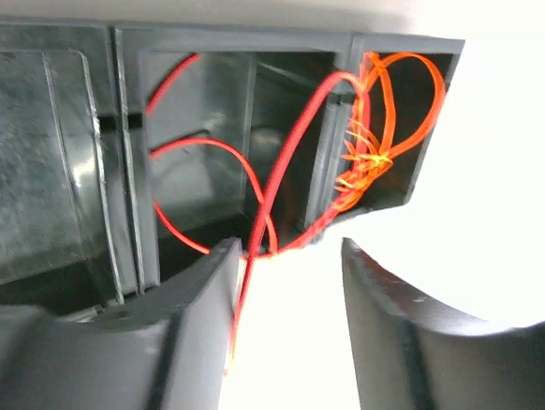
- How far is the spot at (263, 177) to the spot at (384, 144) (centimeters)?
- 10.9 cm
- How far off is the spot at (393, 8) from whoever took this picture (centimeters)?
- 30.6 cm
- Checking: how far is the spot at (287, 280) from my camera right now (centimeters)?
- 41.6 cm
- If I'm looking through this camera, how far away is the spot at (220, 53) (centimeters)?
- 23.2 cm
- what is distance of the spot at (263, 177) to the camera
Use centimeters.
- 27.9 cm
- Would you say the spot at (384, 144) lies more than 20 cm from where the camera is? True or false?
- True
